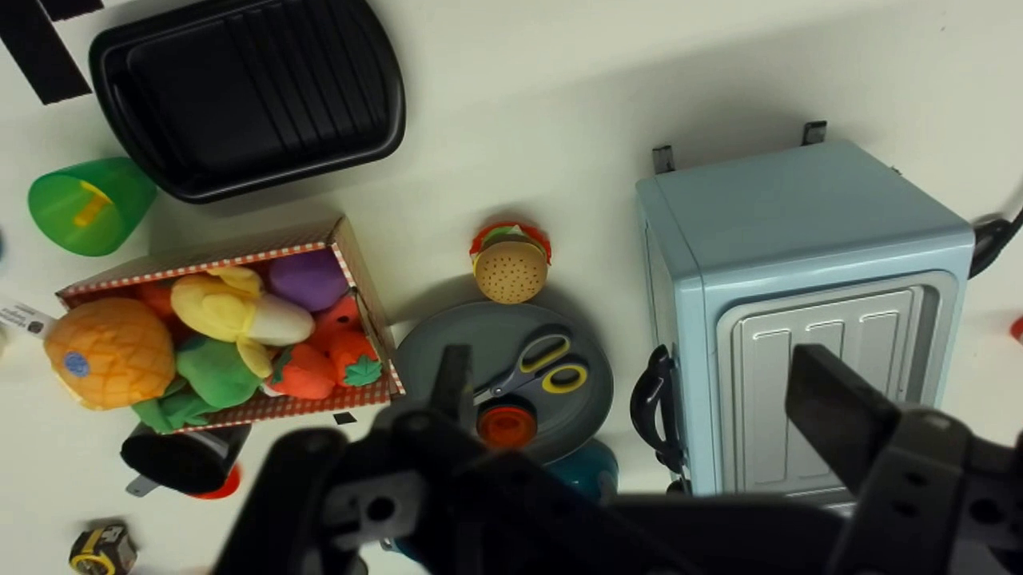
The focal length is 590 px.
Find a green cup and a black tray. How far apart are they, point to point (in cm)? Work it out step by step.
Green cup: at (121, 192), depth ~ 51.0 cm
Black tray: at (256, 89), depth ~ 51.0 cm
Gap in the image plane ~ 14.8 cm
Depth gap = 51.0 - 51.0 = 0.0 cm
Straight-line distance = sqrt(gap in the image plane**2 + depth gap**2) = sqrt(14.8**2 + 0.0**2) = 14.8 cm
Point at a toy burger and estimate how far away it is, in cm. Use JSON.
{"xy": [511, 267], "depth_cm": 53.8}
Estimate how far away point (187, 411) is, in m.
0.543
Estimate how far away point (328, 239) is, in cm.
48.5
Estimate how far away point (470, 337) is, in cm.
64.7
